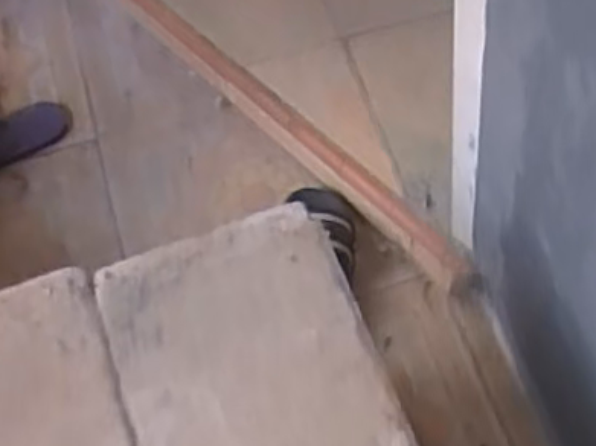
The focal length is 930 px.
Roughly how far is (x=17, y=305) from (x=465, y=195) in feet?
1.738

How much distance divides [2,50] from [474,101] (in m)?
0.903

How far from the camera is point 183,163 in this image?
1.418 metres

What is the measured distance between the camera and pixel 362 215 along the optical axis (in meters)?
1.321

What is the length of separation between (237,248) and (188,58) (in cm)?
72.9

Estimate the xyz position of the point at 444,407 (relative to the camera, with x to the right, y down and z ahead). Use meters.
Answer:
(0.186, 0.234, 1.174)

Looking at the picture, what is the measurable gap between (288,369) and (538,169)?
0.304 m

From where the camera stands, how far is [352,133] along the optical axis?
4.730ft

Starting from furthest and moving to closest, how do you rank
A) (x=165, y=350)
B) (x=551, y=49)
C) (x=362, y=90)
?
(x=362, y=90) > (x=165, y=350) > (x=551, y=49)

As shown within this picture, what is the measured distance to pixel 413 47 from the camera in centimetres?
140.3

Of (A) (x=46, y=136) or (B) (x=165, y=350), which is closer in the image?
(B) (x=165, y=350)

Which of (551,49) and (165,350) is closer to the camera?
(551,49)

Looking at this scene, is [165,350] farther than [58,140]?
No

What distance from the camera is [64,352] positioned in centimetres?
81.1

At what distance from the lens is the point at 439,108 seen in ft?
4.415

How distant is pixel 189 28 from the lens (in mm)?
1526

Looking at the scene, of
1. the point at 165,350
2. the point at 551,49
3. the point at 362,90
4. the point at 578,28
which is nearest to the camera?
the point at 578,28

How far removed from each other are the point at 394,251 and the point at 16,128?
2.058 ft

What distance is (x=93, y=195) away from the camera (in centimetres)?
140.4

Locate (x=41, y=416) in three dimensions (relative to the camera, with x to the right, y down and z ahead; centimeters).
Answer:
(-20.4, 15.5, 78.5)

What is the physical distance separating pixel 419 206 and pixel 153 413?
63.8cm

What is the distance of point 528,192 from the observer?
0.929 m

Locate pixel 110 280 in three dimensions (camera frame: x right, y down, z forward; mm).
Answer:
(-166, 51, 863)
